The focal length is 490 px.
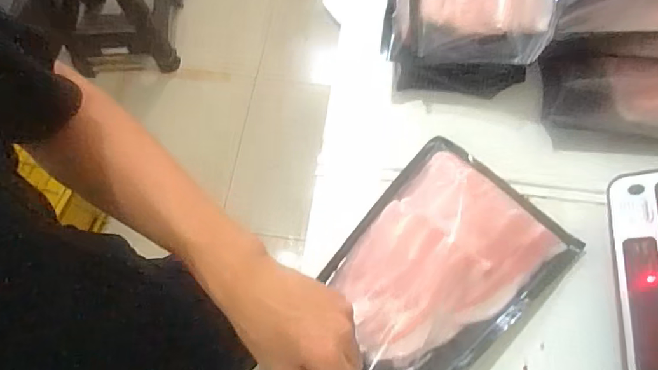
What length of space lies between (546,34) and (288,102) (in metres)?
1.542

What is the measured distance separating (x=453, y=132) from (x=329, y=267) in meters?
0.223

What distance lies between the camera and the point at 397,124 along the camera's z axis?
60.1 cm

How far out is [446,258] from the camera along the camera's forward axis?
48.8 cm

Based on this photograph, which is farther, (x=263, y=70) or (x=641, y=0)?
(x=263, y=70)

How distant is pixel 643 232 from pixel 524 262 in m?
0.116

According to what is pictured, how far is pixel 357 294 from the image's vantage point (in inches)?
19.38

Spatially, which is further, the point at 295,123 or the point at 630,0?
the point at 295,123

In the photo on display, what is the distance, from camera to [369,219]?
0.523 meters

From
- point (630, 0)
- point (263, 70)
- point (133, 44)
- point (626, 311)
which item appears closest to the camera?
point (626, 311)

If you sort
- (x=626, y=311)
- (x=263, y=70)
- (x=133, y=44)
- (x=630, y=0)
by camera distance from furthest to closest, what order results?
(x=263, y=70) > (x=133, y=44) > (x=630, y=0) > (x=626, y=311)

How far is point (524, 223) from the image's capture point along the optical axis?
0.505 metres

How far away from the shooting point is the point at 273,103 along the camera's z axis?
6.524 feet

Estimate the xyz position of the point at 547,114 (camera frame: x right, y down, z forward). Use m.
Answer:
(0.255, -0.082, 0.560)

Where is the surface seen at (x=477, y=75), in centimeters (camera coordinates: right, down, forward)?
(17.6, -12.9, 56.9)

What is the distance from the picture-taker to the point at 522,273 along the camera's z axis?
499 mm

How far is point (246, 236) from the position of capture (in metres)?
0.411

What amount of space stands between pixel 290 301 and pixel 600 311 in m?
0.315

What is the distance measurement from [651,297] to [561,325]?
8.6 cm

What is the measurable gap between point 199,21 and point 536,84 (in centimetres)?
177.7

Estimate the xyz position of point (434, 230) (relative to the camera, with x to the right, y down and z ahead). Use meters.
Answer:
(0.109, 0.047, 0.500)

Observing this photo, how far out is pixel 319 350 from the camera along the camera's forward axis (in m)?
0.365
